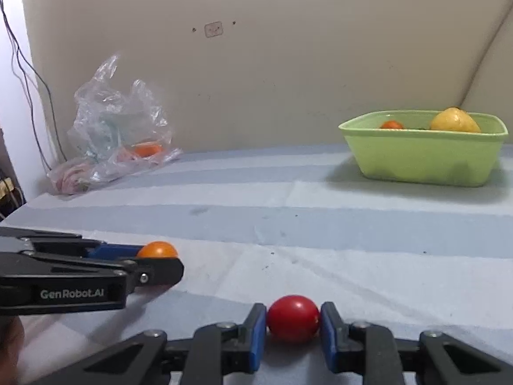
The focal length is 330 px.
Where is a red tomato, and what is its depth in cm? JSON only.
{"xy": [292, 317], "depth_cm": 14.2}
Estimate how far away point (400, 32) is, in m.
0.401
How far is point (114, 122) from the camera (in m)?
0.561
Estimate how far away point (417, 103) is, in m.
0.450
